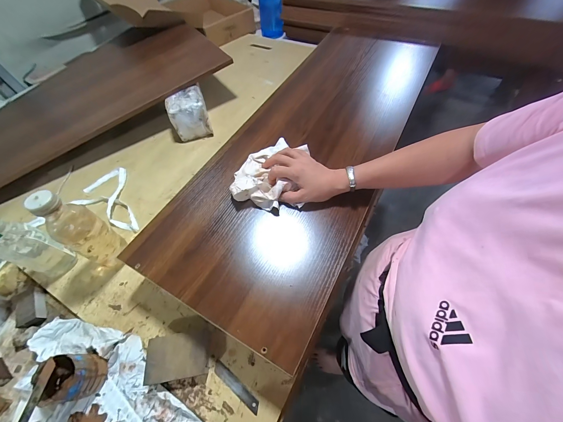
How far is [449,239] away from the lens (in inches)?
9.81

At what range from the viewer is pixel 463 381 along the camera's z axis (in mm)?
179

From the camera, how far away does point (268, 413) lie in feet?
1.24

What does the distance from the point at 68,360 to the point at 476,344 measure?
0.56 metres

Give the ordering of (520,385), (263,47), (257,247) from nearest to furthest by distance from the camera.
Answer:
(520,385)
(257,247)
(263,47)

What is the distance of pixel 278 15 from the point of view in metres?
1.09

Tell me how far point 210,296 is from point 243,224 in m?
0.14

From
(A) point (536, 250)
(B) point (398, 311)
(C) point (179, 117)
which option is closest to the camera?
(A) point (536, 250)

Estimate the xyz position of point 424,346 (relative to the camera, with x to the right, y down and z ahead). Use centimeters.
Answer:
(12.9, 12.3, 21.8)

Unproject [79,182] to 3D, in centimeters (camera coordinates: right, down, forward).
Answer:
(-55.6, -8.0, 66.3)

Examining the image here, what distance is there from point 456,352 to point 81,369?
0.52 m

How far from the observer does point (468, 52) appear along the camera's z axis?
0.92 m

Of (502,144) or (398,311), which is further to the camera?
(502,144)

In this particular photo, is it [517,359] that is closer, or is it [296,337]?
[517,359]

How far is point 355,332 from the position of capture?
1.425 ft

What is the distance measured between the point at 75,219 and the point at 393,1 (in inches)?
54.02

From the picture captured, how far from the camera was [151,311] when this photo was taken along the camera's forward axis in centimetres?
47.3

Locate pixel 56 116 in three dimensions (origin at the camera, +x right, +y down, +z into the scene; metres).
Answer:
(-0.758, -0.317, 0.810)

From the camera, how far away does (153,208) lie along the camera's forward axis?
2.000 ft

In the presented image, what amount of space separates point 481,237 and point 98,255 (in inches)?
23.72

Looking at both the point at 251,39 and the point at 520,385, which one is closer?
the point at 520,385

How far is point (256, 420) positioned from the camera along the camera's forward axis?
0.37 meters

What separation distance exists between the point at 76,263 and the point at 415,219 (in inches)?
53.90
